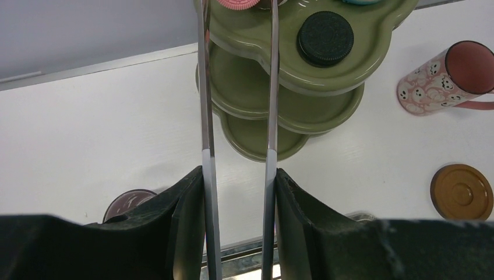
Distance from the claw tips to the pink mug is estimated at 16in.
